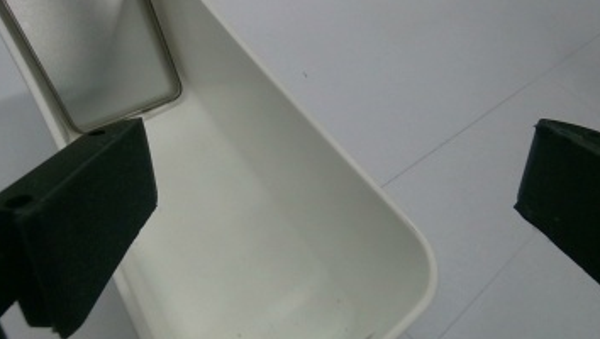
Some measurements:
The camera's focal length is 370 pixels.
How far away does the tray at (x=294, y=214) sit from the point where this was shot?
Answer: The z-distance from the camera to the tray at (x=294, y=214) is 8.9 inches.
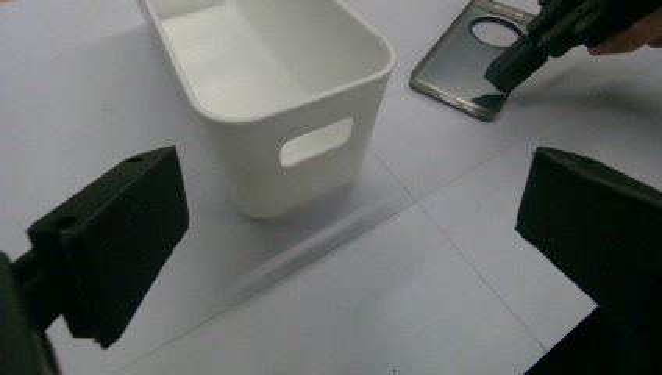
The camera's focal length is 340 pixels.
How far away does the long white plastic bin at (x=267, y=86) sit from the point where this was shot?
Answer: The z-distance from the camera to the long white plastic bin at (x=267, y=86) is 11.1 inches.
